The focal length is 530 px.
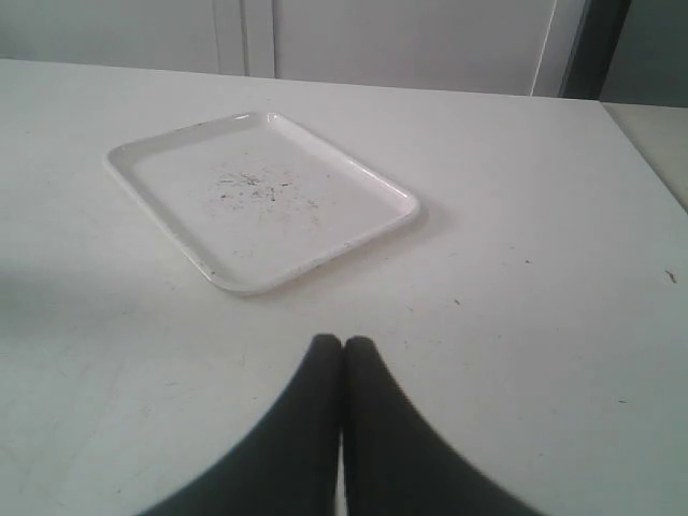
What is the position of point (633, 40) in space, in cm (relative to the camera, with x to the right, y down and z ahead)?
(52.1, -34.9, 95.7)

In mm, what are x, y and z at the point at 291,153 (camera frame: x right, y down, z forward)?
(-51, -83, 533)

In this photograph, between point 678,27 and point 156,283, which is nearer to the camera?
point 156,283

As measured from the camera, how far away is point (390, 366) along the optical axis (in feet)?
1.044

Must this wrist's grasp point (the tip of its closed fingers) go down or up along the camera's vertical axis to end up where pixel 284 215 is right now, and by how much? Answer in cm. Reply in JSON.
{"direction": "up", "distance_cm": 4.9}

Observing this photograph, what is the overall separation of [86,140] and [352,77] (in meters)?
0.643

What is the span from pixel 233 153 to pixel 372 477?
0.487 metres

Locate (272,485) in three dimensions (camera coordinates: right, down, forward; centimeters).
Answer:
(-0.8, 3.0, 6.3)

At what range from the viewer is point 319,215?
0.445 meters

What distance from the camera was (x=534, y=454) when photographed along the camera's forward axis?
0.908ft

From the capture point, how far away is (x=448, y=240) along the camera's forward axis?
0.425m

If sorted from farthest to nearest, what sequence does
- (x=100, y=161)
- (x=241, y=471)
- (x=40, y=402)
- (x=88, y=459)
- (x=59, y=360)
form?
(x=100, y=161), (x=59, y=360), (x=40, y=402), (x=88, y=459), (x=241, y=471)

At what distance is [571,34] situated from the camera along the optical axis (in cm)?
101.0

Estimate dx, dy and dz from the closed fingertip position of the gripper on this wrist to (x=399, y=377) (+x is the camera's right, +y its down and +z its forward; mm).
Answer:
(34, 52, 192)

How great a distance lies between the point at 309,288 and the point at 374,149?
0.741 ft

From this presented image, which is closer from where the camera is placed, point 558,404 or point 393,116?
point 558,404

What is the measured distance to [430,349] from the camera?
331mm

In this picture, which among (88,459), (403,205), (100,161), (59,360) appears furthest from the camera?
(100,161)

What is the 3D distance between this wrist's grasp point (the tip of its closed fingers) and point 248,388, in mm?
197

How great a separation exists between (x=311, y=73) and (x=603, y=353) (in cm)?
87.5

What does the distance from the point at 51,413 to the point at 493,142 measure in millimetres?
471

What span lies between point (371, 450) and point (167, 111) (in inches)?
23.49

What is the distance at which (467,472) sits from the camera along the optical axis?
0.228 ft

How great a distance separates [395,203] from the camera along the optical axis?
1.520ft

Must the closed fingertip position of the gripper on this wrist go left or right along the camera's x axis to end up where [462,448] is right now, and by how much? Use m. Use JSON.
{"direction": "right", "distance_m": 0.063}

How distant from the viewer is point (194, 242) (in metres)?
0.410
